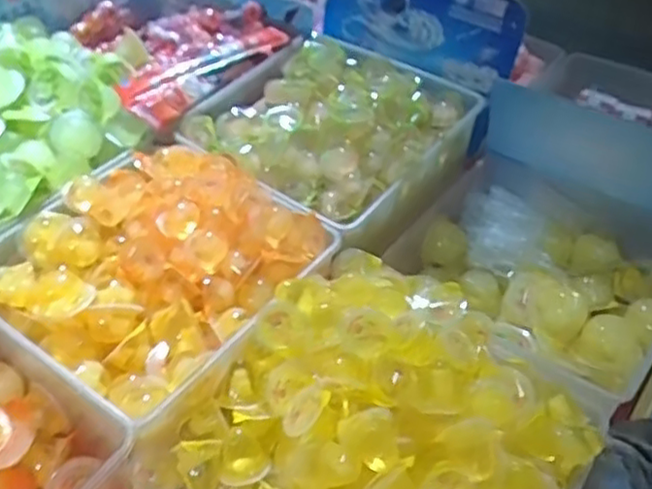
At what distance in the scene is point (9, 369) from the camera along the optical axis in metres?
0.66

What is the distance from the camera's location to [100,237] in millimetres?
728

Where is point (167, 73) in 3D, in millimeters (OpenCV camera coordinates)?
(-205, -221, 893)

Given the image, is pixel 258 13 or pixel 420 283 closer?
pixel 420 283

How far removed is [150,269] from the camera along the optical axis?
27.64 inches

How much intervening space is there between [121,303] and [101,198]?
151 millimetres

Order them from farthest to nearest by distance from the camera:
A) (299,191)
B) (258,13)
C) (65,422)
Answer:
(258,13)
(299,191)
(65,422)

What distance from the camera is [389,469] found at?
535 mm

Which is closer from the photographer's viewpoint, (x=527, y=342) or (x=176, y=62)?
(x=527, y=342)

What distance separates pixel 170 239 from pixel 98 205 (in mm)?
102

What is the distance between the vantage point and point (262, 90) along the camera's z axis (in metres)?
0.93

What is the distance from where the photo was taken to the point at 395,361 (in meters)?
0.59

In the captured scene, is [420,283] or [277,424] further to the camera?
[420,283]

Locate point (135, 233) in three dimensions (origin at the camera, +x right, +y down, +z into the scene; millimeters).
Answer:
(-199, -12, 722)

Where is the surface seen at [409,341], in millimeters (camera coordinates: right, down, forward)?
(71, 82, 587)

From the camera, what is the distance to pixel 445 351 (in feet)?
1.97

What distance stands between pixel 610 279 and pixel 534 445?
339mm

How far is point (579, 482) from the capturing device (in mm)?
603

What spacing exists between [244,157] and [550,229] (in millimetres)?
396

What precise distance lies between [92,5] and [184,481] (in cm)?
74.3

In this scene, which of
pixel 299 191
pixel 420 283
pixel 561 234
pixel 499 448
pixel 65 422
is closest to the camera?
pixel 499 448

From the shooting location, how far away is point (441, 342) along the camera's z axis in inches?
23.74

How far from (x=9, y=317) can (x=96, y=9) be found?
55.1cm
